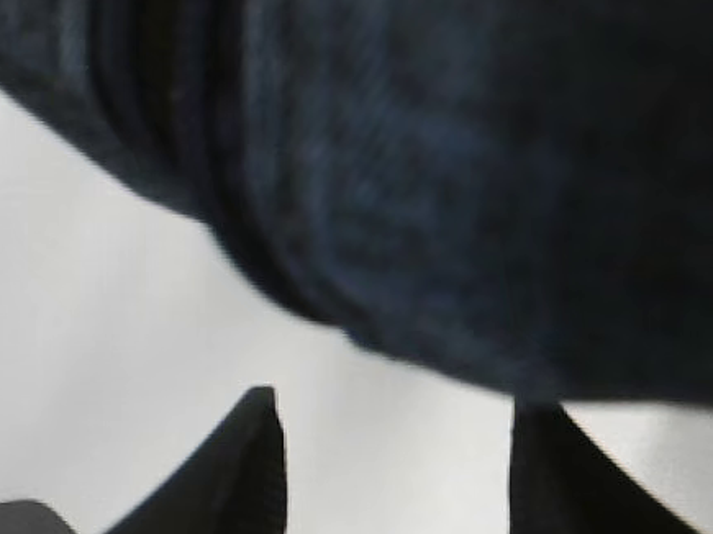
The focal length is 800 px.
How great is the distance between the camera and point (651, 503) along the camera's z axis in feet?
0.28

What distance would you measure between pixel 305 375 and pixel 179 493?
168mm

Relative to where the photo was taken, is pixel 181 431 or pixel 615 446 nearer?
pixel 615 446

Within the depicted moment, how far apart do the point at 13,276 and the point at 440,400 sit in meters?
0.23

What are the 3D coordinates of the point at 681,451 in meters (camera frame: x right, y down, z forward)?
(0.075, 0.042, 0.182)

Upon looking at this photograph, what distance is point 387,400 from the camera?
0.775ft

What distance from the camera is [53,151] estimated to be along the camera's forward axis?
1.193 feet

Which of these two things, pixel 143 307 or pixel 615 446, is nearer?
pixel 615 446

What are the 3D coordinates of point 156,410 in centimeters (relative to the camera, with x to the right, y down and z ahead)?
(-7.4, 5.3, 30.2)

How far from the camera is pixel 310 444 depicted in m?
0.25

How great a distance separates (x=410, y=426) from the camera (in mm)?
230

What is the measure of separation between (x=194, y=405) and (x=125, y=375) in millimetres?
42

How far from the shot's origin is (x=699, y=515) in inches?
7.00

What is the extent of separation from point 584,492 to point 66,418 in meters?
0.29

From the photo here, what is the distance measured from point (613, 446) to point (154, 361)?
0.18 m

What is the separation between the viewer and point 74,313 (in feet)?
1.12

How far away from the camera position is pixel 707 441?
17.9 cm

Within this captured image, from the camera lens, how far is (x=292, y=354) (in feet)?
0.86

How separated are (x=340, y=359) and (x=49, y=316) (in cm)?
16.3

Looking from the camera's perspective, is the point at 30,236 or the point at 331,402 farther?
the point at 30,236

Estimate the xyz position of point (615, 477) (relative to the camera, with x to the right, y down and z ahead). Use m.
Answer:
(0.029, 0.024, 0.089)
